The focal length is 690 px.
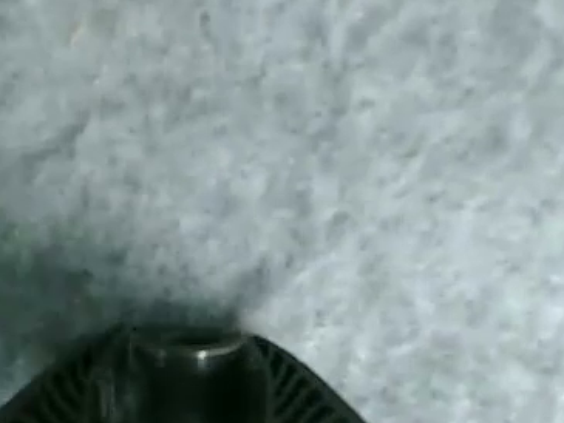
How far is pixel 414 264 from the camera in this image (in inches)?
4.95

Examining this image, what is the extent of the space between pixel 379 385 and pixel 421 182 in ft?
0.121

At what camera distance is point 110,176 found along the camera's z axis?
0.117 meters

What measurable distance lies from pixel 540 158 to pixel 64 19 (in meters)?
0.087

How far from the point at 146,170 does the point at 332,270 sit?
0.037 meters

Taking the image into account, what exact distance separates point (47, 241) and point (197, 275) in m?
0.026

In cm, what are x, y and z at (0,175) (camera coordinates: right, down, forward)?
(-4.7, -0.6, 11.4)

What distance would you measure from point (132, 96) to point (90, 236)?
2.5 centimetres

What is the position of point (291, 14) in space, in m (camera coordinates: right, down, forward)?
(0.002, -0.035, 0.123)

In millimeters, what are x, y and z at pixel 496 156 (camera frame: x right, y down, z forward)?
(38, -10, 128)

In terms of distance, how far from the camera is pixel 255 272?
0.122m

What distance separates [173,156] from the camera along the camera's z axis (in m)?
0.119

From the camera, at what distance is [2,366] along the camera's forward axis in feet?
0.377

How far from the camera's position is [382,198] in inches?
4.91

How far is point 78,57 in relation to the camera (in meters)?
0.116

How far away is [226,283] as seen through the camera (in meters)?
0.122

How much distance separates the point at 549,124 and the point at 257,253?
0.057m

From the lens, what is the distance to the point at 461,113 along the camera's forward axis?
0.417 ft
